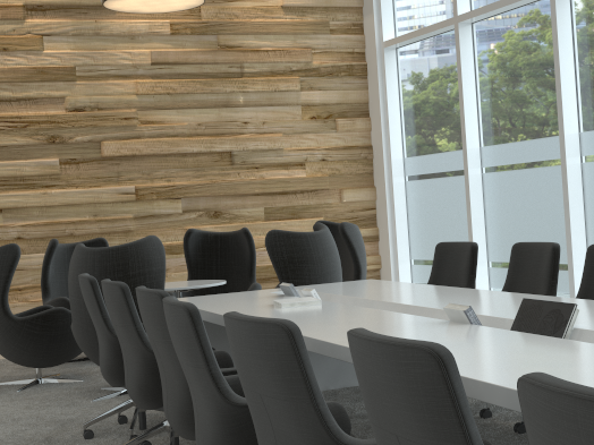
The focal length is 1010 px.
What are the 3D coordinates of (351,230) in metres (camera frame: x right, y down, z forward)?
(0.48, 0.07, 8.78)

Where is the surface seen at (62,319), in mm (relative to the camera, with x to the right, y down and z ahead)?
(-1792, 746, 7769)

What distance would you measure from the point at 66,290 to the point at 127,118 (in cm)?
256

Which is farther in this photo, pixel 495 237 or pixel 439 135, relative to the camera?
pixel 439 135

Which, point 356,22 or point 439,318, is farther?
point 356,22

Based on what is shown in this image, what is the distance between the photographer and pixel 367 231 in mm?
12149

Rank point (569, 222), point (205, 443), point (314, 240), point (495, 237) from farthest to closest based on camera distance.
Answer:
point (495, 237), point (569, 222), point (314, 240), point (205, 443)

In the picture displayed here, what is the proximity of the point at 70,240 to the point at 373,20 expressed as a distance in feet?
14.4

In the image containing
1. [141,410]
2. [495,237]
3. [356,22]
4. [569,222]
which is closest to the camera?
[141,410]

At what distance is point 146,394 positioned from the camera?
5003mm

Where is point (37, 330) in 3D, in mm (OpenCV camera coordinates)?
(-1969, 818, 7719)

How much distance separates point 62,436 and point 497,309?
9.33 ft

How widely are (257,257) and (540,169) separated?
358 cm

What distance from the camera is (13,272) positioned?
7755mm

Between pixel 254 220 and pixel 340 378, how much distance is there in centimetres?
498

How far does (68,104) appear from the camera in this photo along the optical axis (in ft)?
36.3

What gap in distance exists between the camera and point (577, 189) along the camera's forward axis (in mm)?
9156

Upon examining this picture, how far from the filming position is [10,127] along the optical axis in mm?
10835

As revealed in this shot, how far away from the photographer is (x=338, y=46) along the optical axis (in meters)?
12.1

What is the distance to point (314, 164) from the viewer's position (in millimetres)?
11970

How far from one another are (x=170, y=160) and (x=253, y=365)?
8.75 metres

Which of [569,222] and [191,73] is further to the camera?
[191,73]

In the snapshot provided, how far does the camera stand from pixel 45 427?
20.8 feet
